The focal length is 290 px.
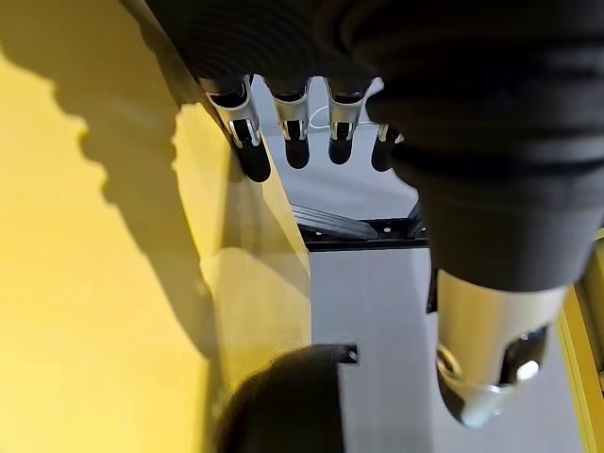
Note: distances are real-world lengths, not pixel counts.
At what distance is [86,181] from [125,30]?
0.04 meters

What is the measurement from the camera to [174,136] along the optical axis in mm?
98

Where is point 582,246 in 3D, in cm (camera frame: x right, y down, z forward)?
(5.1, 0.1, 5.4)

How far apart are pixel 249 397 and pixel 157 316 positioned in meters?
0.06

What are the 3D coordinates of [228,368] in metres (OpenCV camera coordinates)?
(-0.034, 0.053, 0.125)

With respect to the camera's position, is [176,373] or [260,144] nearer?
[176,373]

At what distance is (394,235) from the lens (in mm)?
590

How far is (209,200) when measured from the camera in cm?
11.9

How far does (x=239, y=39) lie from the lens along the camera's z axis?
0.258ft

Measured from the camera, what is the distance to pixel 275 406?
0.11m

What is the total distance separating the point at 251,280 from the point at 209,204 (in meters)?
0.05

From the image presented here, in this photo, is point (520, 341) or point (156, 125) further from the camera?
point (156, 125)

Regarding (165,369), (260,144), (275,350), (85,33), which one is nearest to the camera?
(85,33)

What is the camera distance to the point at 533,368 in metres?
0.07

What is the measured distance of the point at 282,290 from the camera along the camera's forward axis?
0.714 feet

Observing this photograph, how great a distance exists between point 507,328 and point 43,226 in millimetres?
94

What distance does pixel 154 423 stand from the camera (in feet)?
0.26

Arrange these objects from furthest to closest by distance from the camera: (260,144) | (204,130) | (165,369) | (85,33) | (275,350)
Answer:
(275,350)
(260,144)
(204,130)
(165,369)
(85,33)

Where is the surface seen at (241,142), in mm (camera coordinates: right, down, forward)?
(-32, -48, 142)

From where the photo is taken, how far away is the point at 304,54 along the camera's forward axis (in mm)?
78

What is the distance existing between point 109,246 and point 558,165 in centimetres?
8.9

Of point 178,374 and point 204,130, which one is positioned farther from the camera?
point 204,130

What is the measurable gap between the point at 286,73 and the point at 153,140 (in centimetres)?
4.4
